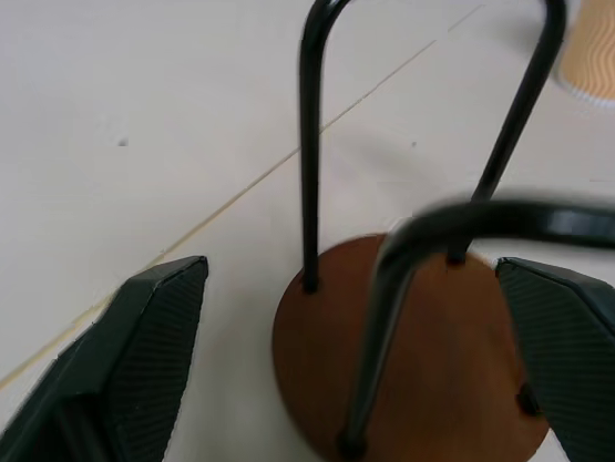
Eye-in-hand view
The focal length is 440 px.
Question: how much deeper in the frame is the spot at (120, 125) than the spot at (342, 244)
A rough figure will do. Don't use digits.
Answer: seventy-five millimetres

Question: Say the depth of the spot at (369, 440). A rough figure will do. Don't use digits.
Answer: one hundred forty-two millimetres

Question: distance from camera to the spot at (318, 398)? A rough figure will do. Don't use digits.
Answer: one hundred fifty-one millimetres

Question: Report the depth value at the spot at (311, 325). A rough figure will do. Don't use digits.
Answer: one hundred seventy millimetres

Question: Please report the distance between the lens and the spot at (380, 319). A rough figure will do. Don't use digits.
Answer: eighty millimetres

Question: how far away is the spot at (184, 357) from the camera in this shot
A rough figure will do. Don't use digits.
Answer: eighty-six millimetres

